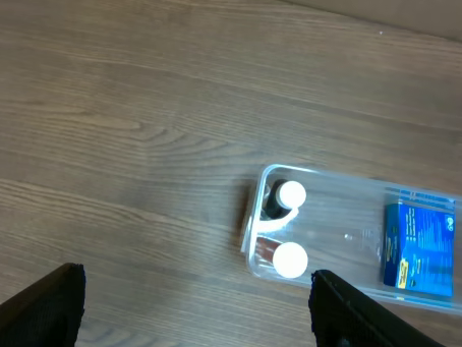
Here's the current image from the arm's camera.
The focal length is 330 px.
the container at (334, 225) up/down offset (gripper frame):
8.6 inches down
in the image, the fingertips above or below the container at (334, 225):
below
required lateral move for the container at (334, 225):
right
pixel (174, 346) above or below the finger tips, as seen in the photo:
below
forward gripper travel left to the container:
12.7 inches
